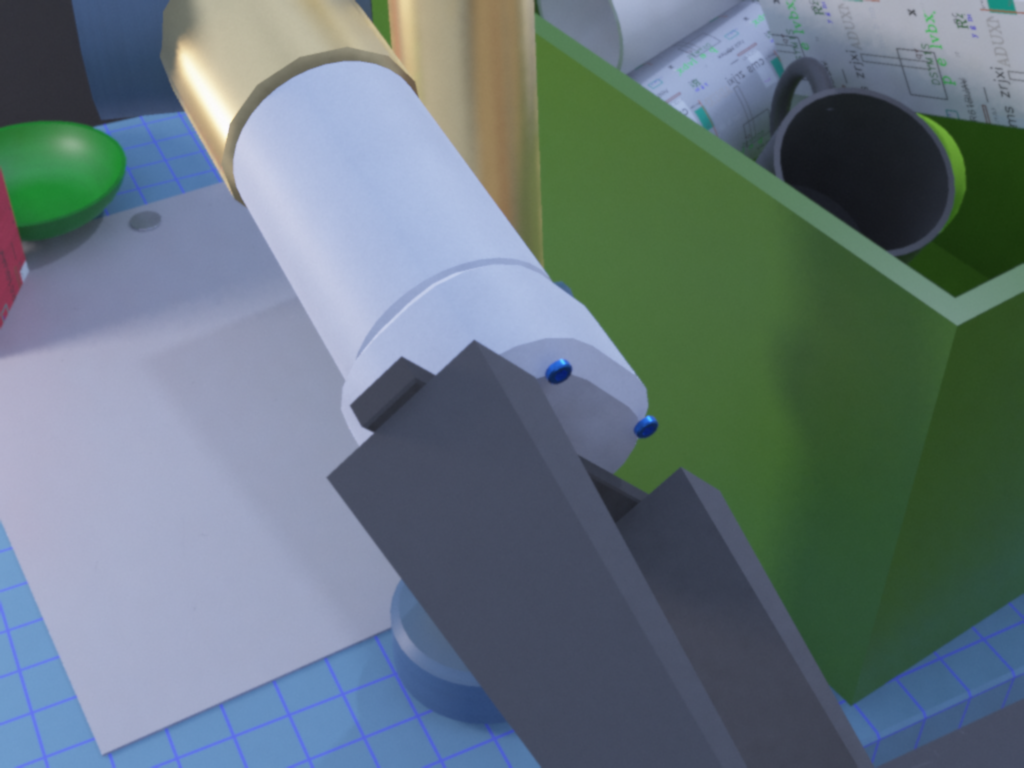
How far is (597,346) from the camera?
0.265 m

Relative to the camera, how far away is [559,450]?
22.5cm

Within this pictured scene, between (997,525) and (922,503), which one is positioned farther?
(997,525)

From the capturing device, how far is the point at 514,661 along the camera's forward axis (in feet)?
0.690

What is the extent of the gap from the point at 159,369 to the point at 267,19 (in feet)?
1.679

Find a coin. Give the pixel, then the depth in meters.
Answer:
(145, 221), 0.908 meters

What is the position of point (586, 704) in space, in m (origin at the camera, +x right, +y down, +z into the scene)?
(0.011, 0.045, 0.203)

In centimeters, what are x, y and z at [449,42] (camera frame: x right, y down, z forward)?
(-2.0, -11.1, 46.5)

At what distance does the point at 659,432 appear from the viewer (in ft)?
2.259

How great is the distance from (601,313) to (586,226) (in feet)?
0.147

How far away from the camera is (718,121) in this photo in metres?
0.735

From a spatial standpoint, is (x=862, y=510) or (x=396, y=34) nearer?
(x=396, y=34)

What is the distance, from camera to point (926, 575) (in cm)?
60.5

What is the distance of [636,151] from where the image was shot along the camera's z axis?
61.5cm

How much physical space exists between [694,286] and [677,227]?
2.7 cm

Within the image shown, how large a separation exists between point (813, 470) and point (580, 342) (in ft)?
1.175

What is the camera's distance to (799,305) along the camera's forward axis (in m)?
0.562
